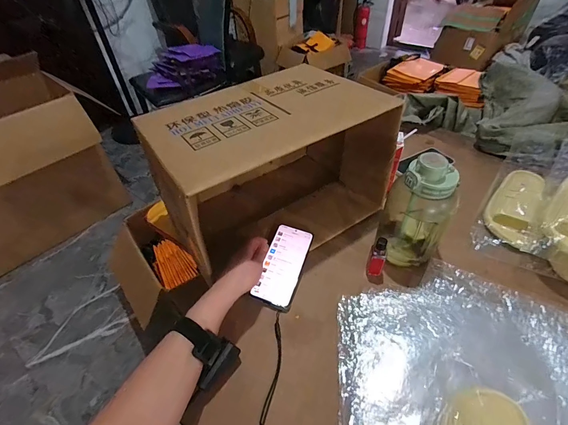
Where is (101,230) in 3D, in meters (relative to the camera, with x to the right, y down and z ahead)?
(-0.975, 0.097, 1.624)

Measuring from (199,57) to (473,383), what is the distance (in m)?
1.939

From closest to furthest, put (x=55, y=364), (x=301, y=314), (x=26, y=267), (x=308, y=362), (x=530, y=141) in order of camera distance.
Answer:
(x=308, y=362), (x=301, y=314), (x=530, y=141), (x=55, y=364), (x=26, y=267)

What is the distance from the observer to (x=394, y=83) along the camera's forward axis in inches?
91.74

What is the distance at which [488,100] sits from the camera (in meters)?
1.121

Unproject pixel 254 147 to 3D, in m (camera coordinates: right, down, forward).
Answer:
(-0.044, -0.096, 0.446)

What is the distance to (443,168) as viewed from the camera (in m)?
0.454

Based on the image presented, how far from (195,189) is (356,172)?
0.441 m

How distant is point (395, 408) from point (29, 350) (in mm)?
1510

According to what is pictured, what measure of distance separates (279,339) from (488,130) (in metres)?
0.779

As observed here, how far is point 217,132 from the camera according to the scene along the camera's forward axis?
49.1 centimetres

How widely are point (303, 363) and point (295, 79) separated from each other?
544mm

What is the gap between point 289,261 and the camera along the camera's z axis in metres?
0.579

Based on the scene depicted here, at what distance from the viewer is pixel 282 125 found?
1.603ft

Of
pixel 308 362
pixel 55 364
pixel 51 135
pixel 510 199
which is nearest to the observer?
pixel 308 362

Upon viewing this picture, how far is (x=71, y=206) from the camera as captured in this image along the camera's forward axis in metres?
1.641

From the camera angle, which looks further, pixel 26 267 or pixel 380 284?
pixel 26 267

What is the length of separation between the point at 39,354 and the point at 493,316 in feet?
5.093

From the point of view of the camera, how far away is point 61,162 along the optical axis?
57.66 inches

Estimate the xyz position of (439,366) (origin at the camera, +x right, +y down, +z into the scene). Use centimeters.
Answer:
(22.4, 22.3, 43.8)

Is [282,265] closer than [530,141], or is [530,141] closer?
[282,265]

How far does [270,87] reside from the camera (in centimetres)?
61.8

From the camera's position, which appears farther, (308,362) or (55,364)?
(55,364)
